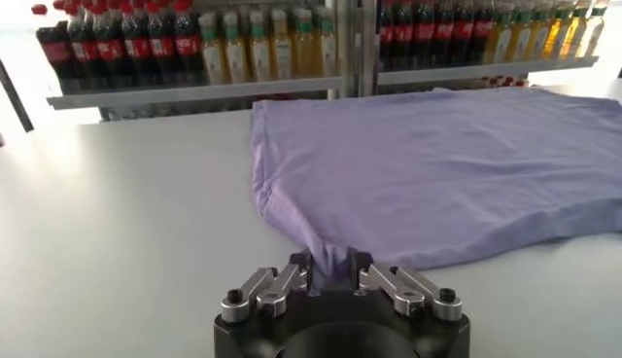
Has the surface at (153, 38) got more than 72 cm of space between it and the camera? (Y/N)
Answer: Y
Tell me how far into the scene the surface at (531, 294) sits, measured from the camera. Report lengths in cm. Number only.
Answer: 23.4
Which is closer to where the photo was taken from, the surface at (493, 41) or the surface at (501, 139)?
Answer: surface at (501, 139)
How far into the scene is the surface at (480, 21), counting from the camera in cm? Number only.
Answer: 106.3
